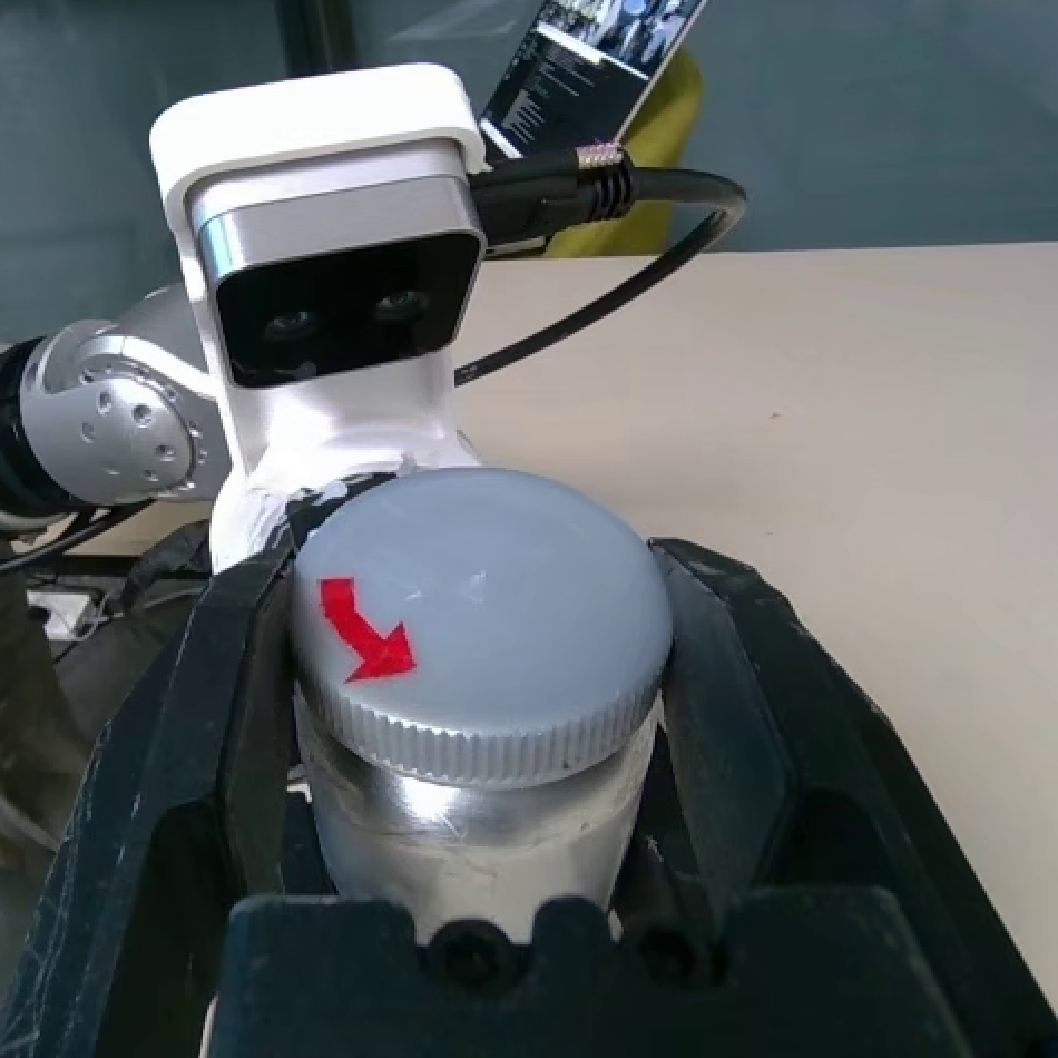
- To grasp the small round grey cap at (484, 624), what opening width is needed (metres)?
- approximately 0.05 m
